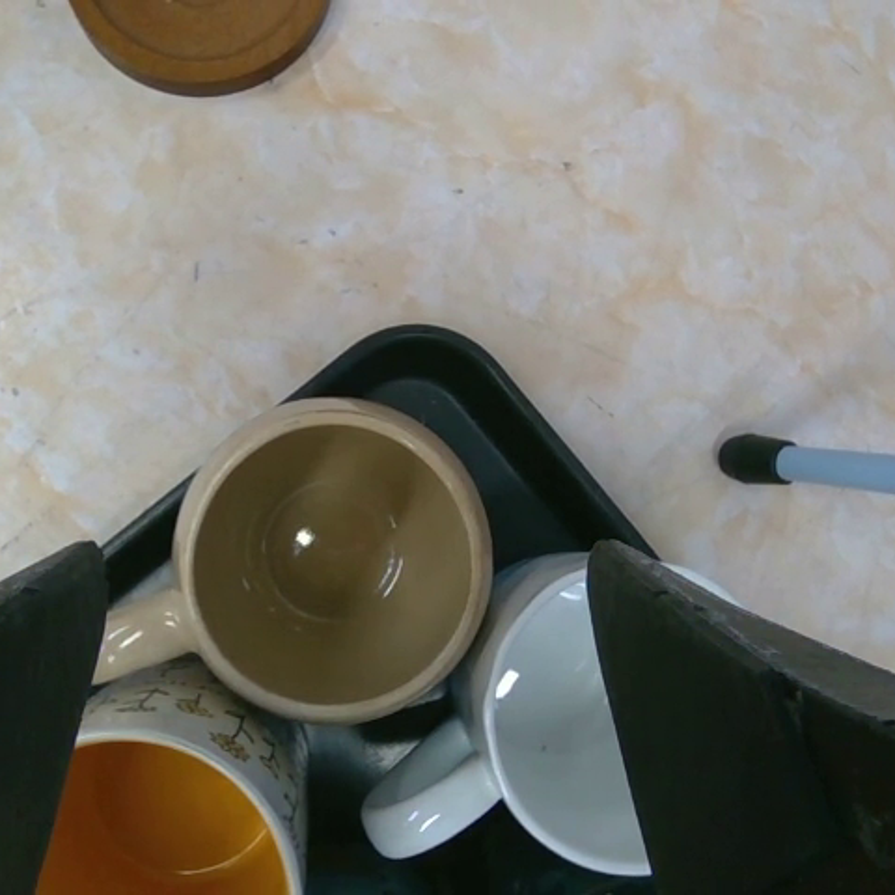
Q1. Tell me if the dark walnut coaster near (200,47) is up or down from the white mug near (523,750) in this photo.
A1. up

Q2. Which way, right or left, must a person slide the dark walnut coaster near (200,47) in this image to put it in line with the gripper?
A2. right

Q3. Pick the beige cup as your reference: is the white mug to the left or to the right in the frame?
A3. right

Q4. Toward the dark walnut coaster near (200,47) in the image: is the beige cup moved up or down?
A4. up

